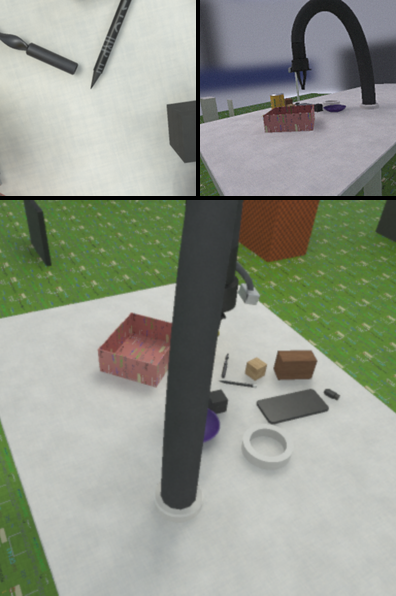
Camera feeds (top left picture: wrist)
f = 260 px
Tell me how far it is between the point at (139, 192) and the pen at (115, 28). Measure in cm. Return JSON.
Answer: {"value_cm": 15.0}
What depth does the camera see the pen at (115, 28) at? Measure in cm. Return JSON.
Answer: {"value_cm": 20.4}
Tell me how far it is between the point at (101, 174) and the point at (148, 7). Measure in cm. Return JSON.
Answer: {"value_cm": 14.9}
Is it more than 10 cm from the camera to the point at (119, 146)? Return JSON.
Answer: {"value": true}
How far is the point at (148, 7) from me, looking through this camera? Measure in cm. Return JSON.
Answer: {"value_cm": 20.9}
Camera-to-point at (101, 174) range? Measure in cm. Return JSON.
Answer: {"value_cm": 23.8}
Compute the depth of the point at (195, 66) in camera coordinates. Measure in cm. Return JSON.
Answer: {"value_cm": 22.1}
